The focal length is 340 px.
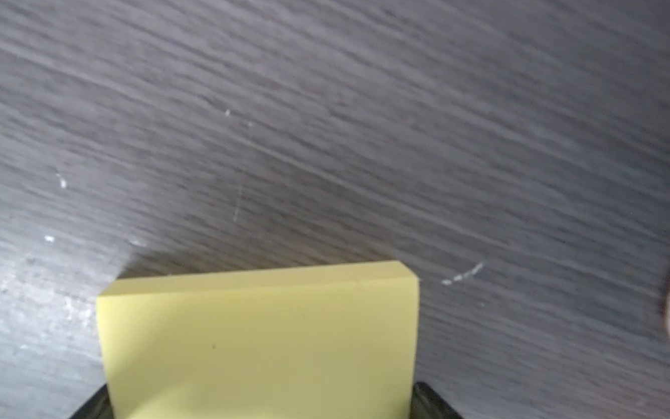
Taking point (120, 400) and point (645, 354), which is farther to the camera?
point (645, 354)

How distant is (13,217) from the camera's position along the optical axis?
71 millimetres

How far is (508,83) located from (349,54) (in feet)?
0.130

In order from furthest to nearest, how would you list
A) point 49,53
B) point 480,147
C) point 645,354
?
point 645,354 → point 480,147 → point 49,53

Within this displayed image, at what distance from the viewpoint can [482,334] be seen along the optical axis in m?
0.106

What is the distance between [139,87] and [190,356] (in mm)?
60

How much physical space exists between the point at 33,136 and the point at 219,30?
1.97 inches

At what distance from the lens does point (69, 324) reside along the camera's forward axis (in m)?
0.079

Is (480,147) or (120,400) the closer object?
(120,400)

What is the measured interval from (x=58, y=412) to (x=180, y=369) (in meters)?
0.048

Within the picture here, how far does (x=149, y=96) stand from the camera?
0.072 meters

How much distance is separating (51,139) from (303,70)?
0.062 meters

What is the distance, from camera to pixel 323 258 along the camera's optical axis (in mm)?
91

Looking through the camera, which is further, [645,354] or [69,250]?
[645,354]

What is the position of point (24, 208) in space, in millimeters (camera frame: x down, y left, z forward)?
(0, 77, 71)

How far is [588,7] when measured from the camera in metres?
0.090

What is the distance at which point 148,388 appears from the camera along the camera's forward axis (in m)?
0.074

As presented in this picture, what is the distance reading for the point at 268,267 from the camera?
0.288 feet

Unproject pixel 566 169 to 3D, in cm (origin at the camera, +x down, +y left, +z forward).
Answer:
(-1.0, -5.8, 9.9)

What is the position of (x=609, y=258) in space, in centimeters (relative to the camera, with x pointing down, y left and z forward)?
(1.2, -7.3, 10.8)

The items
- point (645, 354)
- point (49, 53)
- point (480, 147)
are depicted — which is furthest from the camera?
point (645, 354)

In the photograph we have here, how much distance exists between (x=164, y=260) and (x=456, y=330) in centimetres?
8.3

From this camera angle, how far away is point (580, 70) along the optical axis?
0.094 metres
